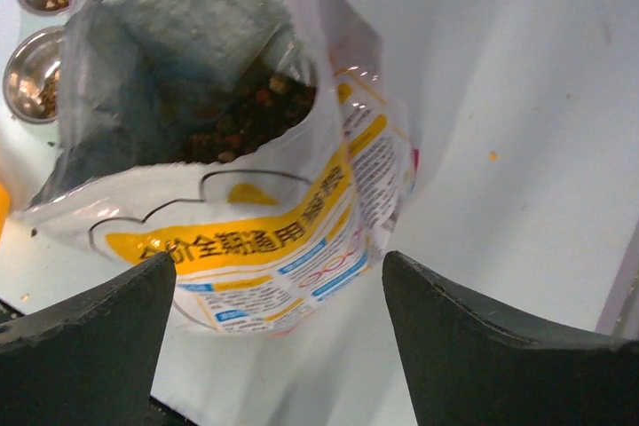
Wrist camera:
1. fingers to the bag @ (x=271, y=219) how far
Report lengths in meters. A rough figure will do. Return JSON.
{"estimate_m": 0.03}
